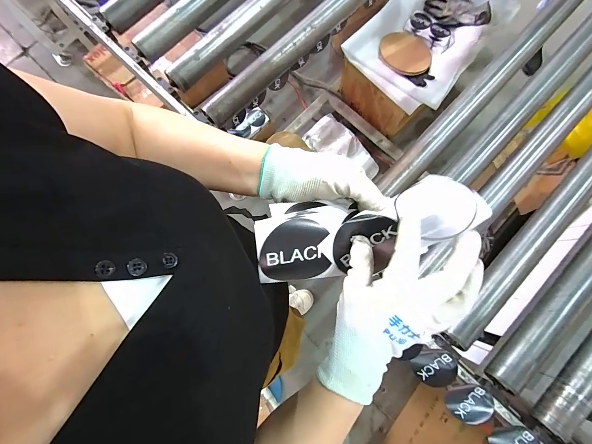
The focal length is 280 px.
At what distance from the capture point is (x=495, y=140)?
0.61 m

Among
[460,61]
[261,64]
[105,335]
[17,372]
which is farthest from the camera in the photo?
[460,61]

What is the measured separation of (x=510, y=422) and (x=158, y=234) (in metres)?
0.65

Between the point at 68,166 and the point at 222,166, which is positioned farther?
the point at 222,166

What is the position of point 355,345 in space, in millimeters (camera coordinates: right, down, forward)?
(52, 109, 249)

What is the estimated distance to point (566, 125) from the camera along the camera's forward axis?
0.61 meters

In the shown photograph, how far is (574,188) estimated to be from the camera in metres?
0.58

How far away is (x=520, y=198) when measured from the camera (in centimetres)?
93.9

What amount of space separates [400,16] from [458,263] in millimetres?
1252

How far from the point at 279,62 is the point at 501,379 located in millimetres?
782

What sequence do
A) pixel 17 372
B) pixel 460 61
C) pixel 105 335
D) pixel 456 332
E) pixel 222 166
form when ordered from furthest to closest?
1. pixel 460 61
2. pixel 456 332
3. pixel 222 166
4. pixel 105 335
5. pixel 17 372

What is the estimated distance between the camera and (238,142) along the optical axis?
301 mm

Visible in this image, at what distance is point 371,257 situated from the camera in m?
0.29

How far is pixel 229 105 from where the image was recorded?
0.63 m

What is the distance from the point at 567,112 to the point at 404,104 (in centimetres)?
47.7

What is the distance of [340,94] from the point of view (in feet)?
4.18

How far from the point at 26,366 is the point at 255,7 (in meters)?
0.77

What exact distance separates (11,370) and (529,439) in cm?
70.6

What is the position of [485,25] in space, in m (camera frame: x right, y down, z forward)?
(0.711, -0.738, 1.067)

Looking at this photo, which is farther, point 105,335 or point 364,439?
point 364,439

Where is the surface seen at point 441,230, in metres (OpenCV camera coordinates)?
(0.153, 0.009, 0.298)

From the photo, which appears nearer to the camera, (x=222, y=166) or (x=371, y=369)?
(x=371, y=369)

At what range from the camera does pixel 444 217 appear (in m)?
0.29
